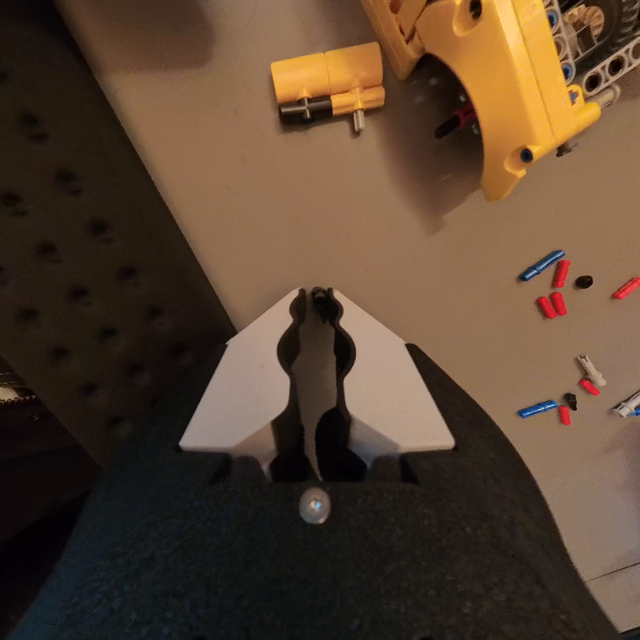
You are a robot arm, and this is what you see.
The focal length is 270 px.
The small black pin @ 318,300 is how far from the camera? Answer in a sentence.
The distance from the camera to the small black pin @ 318,300 is 0.154m.

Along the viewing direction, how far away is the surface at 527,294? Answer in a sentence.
The camera sees the surface at 527,294 at a depth of 0.161m.

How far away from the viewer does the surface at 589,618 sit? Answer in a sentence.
The z-distance from the camera to the surface at 589,618 is 0.041m.

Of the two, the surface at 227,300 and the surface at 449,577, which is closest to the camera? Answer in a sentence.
Comparing the surface at 227,300 and the surface at 449,577, the smaller distance from the camera belongs to the surface at 449,577.

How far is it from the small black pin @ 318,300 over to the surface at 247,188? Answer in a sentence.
The Euclidean distance from the small black pin @ 318,300 to the surface at 247,188 measures 0.068m.

